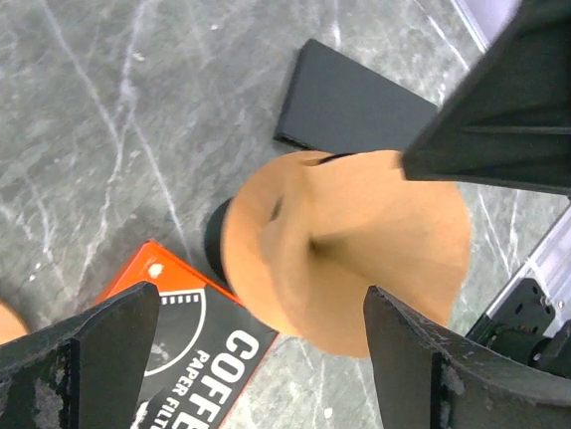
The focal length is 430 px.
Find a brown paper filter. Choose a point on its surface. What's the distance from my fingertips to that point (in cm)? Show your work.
Where the fingertips would meet: pixel (259, 292), depth ≈ 14.9 cm
Brown paper filter: pixel (335, 228), depth ≈ 24.0 cm
Forward = object depth − fingertip depth = 24.0 − 14.9 = 9.1 cm
Right of the fingertips ≈ 3.9 cm
Down from the fingertips ≈ -2.5 cm
Distance = √(forward² + right² + down²) = √(9.1² + 3.9² + (-2.5)²) = 10.2 cm
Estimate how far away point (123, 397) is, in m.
0.117
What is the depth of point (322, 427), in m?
0.440
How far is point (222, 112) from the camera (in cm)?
40.3
